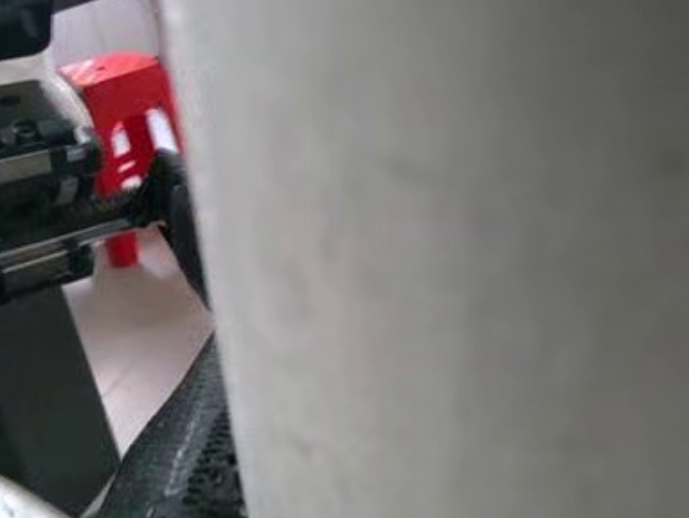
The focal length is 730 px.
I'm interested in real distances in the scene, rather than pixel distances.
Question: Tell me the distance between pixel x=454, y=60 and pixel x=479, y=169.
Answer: Approx. 0.7 centimeters

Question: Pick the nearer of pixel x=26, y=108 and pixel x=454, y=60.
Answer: Pixel x=454, y=60

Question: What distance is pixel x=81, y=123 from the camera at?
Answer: Approx. 20.6 centimeters

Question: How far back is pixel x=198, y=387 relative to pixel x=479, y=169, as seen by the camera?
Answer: Approx. 3.2 centimeters

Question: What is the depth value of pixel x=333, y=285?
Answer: Approx. 5.3 centimeters

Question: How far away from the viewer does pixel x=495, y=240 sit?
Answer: Approx. 4.7 centimeters

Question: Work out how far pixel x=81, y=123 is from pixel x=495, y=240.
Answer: Approx. 18.3 centimeters

